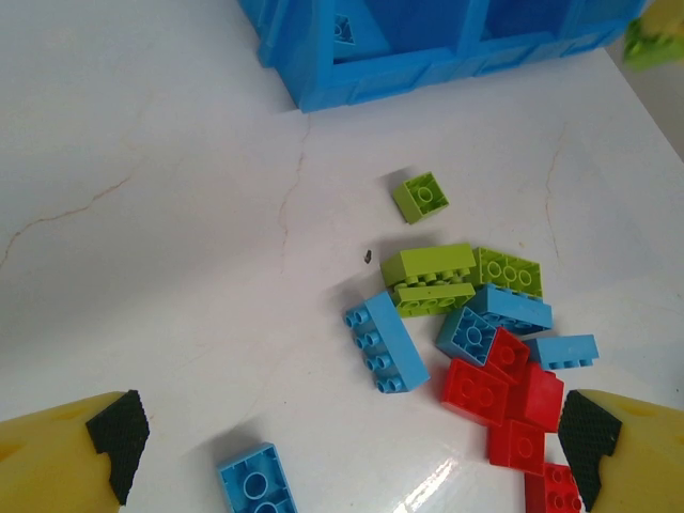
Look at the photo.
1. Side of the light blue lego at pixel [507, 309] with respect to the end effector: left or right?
Easy: right.
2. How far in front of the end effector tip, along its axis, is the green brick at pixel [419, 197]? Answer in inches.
9.7 in ahead.
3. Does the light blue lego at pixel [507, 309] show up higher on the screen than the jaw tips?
Yes.
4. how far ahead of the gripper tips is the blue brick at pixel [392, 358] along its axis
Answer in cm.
14.2 cm or so.
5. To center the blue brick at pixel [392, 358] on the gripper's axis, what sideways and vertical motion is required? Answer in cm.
To line the gripper up with the blue brick at pixel [392, 358] in its own frame, it should move 2.9 cm right and 10.1 cm down.
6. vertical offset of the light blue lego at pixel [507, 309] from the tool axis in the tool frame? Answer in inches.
Move the gripper 3.9 in down.
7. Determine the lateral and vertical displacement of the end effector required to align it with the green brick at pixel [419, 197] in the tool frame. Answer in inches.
Move the gripper 2.2 in right and 1.1 in down.
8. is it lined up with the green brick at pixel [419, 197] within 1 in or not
No.
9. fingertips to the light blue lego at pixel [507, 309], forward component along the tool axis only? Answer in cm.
Approximately 19.7 cm.
